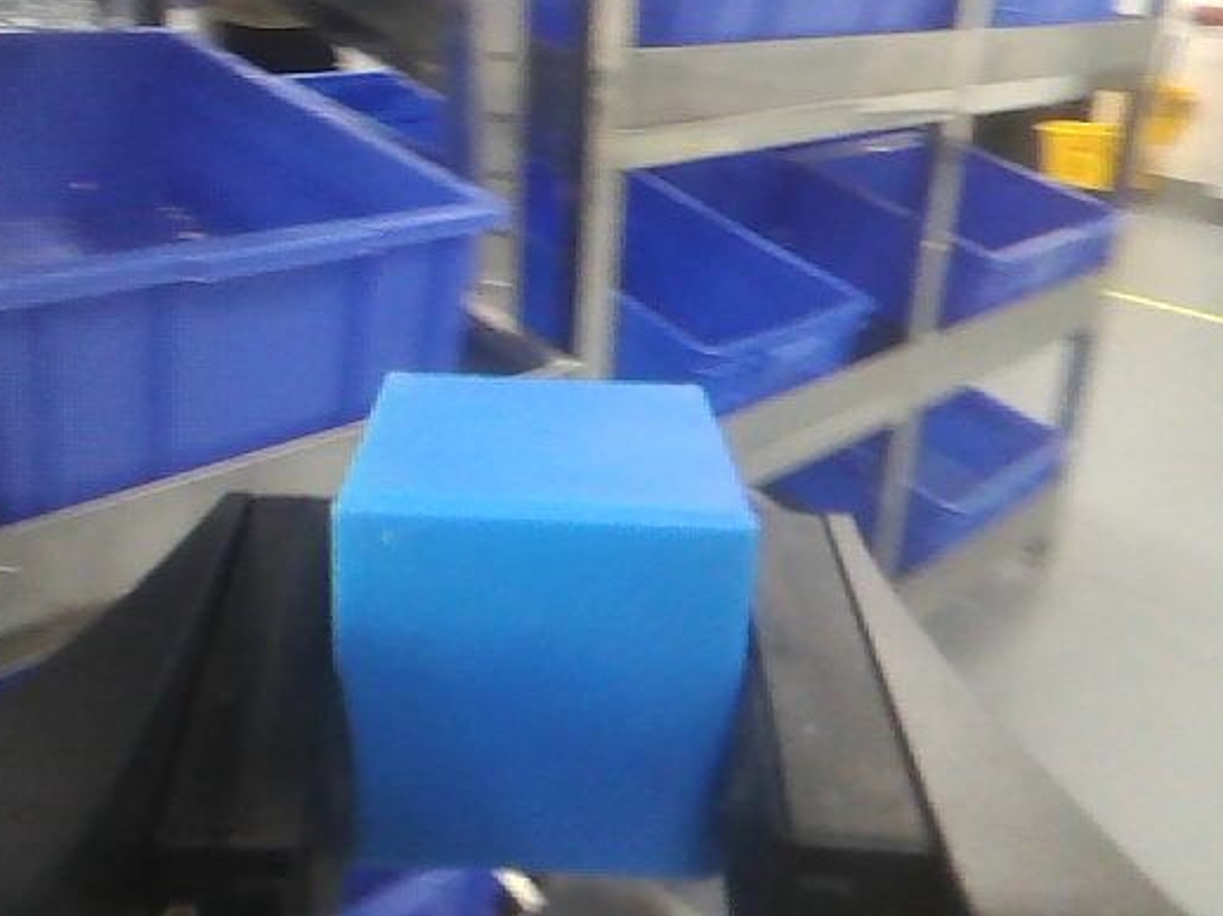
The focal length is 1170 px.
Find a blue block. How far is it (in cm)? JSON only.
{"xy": [544, 567], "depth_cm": 8.8}
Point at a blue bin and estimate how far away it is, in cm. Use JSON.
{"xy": [157, 265], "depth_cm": 63.2}
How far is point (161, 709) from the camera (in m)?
0.078
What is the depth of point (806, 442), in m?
1.669
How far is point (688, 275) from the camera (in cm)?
186.7
